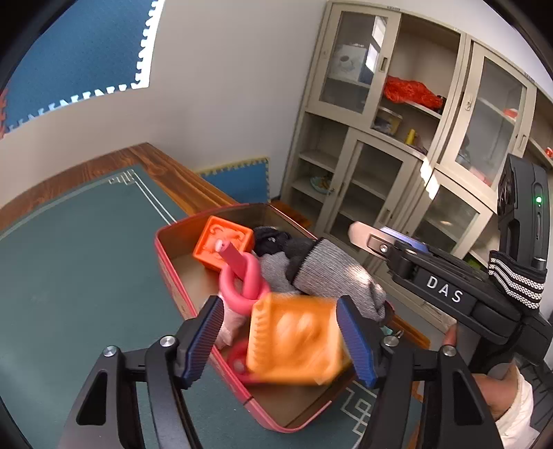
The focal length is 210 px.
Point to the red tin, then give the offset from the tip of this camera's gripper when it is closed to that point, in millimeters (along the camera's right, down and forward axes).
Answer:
[166, 263], offset (-117, -13, 69)

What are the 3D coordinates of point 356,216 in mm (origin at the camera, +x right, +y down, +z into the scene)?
(531, -178, 1401)

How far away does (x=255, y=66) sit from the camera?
768 millimetres

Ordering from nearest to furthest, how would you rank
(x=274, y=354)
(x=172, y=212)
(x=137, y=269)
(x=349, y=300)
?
(x=349, y=300) → (x=274, y=354) → (x=137, y=269) → (x=172, y=212)

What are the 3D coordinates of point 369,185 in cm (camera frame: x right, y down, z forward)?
(58.8, -36.9, 126.1)

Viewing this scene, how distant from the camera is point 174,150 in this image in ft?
2.511

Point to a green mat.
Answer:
(69, 259)

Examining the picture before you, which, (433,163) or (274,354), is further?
(433,163)

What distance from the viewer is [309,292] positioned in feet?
0.665

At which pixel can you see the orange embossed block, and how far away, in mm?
(293, 342), 145 mm

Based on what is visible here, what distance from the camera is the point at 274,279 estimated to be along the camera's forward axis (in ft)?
0.751

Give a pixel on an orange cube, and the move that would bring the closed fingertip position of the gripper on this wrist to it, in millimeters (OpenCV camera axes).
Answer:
(211, 237), offset (-77, -40, 104)

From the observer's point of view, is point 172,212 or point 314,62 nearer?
point 172,212

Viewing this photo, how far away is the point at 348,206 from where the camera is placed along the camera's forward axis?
58.62 inches

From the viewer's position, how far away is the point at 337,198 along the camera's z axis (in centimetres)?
134.7

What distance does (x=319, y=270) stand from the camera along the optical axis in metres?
0.194

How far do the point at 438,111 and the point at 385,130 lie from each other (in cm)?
38.7

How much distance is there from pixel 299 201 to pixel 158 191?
59.33 inches

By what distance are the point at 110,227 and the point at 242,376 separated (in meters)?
0.324

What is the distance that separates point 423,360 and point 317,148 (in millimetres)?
1754

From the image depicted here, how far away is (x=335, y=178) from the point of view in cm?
128.3
